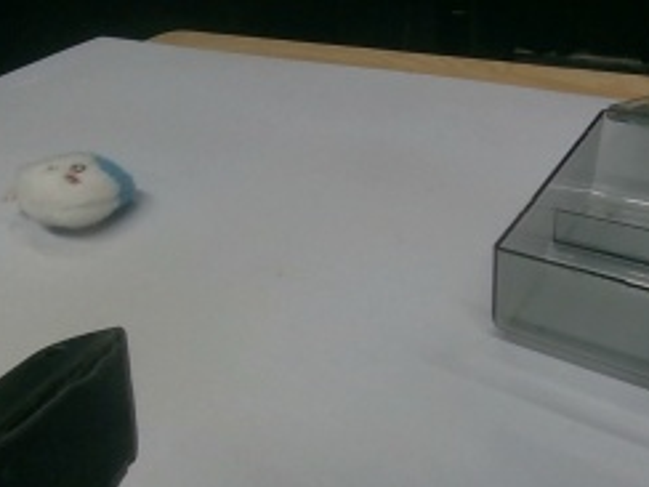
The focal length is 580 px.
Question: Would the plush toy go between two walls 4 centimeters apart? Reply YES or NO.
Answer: NO

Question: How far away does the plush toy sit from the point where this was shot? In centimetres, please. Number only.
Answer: 30.1

